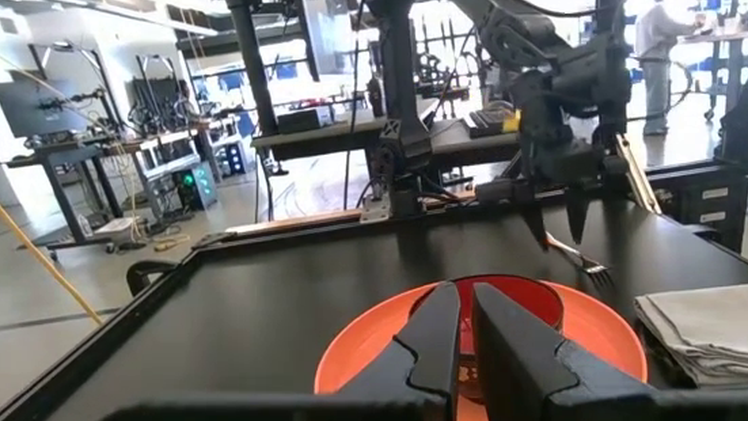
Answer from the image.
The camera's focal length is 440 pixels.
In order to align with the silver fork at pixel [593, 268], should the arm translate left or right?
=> right
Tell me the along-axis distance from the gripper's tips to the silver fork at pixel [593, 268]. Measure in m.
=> approximately 0.371 m
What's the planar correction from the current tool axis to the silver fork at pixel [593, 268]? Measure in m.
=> right 0.184 m and down 0.162 m
